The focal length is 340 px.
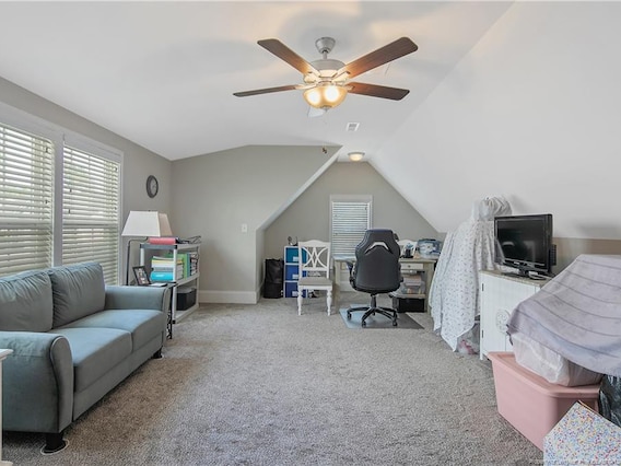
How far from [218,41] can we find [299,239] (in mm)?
4487

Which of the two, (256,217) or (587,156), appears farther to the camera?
(256,217)

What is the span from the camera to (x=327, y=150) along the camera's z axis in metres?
5.09

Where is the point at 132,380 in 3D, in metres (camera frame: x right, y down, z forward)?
(-1.35, 1.12, 2.52)

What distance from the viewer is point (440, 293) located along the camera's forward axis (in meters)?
3.80

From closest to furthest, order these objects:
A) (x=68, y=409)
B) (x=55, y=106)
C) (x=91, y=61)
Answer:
1. (x=68, y=409)
2. (x=91, y=61)
3. (x=55, y=106)

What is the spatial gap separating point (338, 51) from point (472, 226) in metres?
2.05

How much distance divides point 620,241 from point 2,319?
412 cm

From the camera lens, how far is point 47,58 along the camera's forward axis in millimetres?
2110

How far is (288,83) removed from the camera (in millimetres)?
2848

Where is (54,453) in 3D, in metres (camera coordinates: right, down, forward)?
(-1.32, 1.14, 1.69)

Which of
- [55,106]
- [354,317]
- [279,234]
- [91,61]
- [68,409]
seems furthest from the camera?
[279,234]

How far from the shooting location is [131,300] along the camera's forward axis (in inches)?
117

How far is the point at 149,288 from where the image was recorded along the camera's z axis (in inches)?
120

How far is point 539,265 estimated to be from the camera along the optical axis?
258 centimetres

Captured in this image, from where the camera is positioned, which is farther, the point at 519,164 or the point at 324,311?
the point at 324,311

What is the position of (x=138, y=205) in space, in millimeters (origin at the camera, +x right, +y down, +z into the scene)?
(-2160, -349, 4156)

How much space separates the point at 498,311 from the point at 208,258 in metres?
3.87

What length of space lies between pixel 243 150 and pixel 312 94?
3.03 m

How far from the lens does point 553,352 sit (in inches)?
74.7

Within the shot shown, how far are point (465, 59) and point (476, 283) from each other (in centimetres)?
195

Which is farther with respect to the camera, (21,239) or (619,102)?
(21,239)

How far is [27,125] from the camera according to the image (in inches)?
97.6
